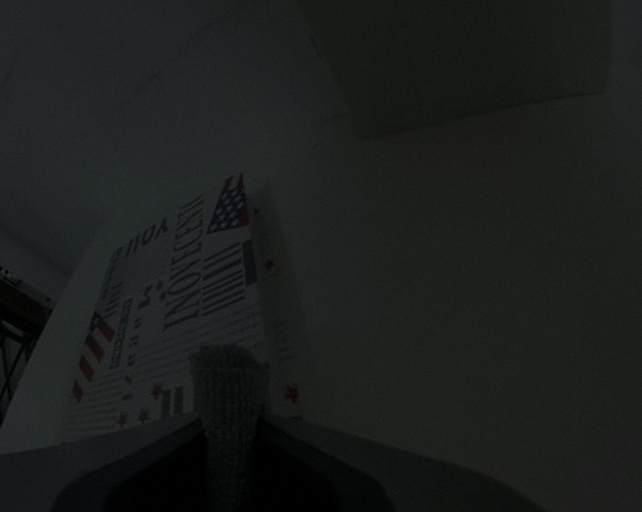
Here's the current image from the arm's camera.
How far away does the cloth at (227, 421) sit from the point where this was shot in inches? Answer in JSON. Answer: {"value_in": 3.1}
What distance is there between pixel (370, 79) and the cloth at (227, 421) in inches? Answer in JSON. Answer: {"value_in": 9.8}
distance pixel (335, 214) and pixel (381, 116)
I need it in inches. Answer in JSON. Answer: {"value_in": 4.0}
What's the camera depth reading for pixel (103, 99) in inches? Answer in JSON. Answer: {"value_in": 9.9}
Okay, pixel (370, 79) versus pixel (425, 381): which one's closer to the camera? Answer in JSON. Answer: {"value": "pixel (425, 381)"}
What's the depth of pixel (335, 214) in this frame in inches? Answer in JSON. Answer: {"value_in": 8.4}
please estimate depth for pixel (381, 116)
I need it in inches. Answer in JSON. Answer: {"value_in": 9.3}
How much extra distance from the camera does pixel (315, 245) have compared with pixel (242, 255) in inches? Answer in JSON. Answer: {"value_in": 1.4}
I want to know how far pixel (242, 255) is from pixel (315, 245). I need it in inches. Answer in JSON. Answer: {"value_in": 2.2}
